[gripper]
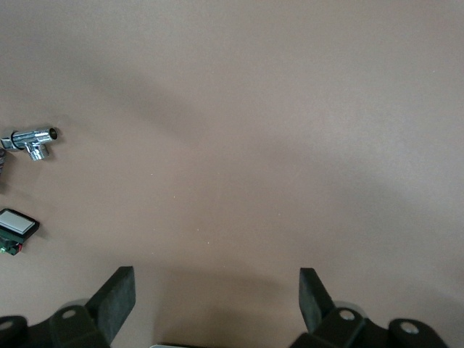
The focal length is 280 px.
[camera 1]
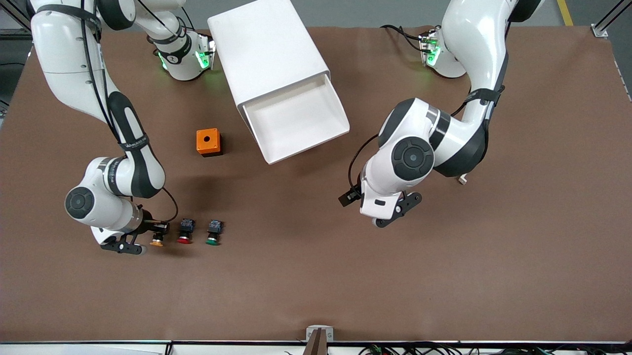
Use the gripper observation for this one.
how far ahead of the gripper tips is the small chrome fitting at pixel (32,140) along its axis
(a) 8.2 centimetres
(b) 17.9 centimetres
(b) 17.9 centimetres
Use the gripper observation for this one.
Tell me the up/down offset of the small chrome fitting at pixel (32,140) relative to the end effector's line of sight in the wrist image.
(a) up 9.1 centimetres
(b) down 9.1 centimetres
(a) up 9.1 centimetres
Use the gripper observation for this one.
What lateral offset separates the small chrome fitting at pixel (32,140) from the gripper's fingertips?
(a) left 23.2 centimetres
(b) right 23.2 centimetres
(a) left 23.2 centimetres
